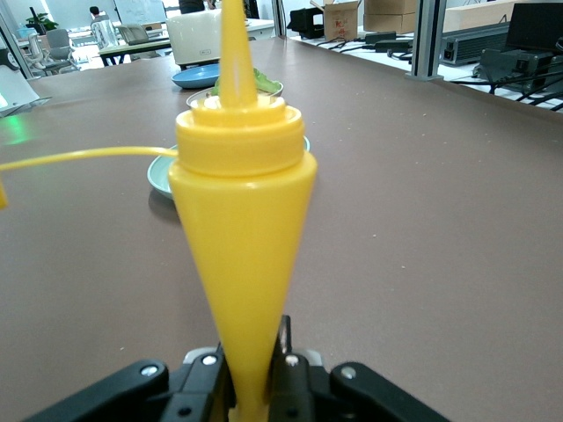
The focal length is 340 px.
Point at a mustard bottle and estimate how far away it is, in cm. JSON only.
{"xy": [241, 176], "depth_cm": 7.7}
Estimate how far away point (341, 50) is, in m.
1.153
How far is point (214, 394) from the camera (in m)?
0.099
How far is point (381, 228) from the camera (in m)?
0.303
